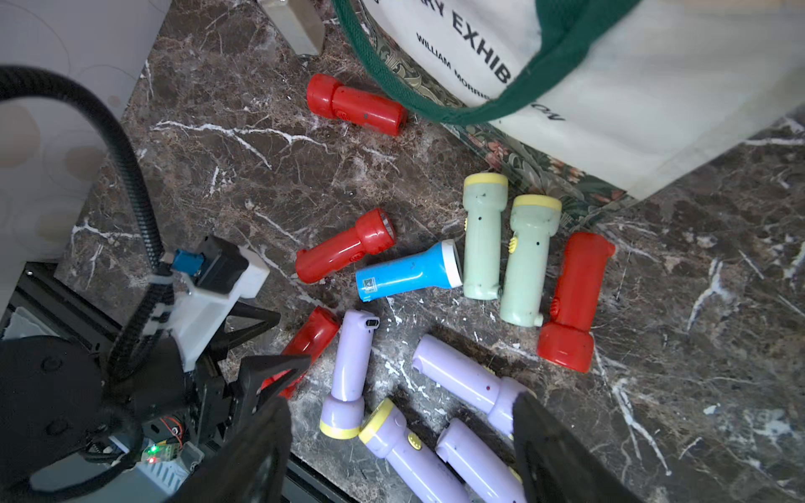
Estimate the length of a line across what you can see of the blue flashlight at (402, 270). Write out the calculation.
Physical size ≈ 11.6 cm
Opposite edges: (355, 278), (458, 262)
Apparent size = √((458 − 355)² + (278 − 262)²) = 104 px
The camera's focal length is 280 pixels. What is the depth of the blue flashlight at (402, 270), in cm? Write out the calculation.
Distance from the camera = focal length × physical size ÷ apparent size = 280 × 11.6 ÷ 104 = 31.2 cm
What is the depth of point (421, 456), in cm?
28.1
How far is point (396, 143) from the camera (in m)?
0.356
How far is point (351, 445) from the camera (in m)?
0.328
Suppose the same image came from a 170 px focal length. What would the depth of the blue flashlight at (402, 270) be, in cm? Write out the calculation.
Distance from the camera = focal length × physical size ÷ apparent size = 170 × 11.6 ÷ 104 = 19.0 cm
